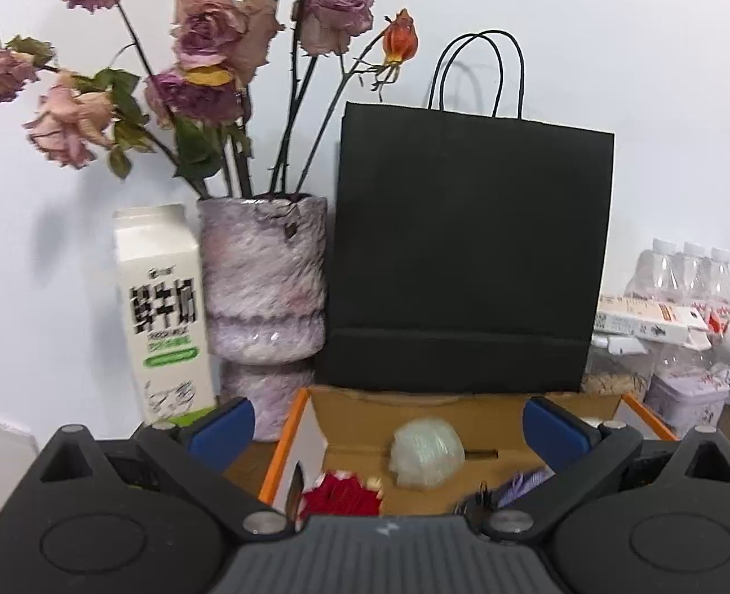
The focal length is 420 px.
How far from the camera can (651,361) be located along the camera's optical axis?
391mm

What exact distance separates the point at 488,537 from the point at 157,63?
0.55 metres

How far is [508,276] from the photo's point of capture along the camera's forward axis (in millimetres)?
362

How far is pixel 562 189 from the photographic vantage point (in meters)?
0.34

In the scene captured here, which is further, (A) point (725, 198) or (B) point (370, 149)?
(A) point (725, 198)

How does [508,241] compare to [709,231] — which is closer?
[508,241]

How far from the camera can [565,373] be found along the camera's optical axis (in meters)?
0.38

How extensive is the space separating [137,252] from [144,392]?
121mm

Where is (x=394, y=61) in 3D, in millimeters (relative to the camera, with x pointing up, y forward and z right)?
(138, 218, 16)

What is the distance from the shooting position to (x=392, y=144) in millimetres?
343

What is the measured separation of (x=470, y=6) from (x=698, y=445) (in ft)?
1.63

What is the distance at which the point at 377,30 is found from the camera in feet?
1.33

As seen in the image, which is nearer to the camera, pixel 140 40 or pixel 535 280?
pixel 535 280

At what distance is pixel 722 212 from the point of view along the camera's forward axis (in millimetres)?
444

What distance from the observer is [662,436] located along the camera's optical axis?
29.0 centimetres

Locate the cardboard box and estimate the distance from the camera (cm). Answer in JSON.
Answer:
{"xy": [448, 413], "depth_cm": 38.0}

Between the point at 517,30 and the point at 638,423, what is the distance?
1.487 feet

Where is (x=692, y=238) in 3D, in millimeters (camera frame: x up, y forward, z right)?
(84, 457, 460)
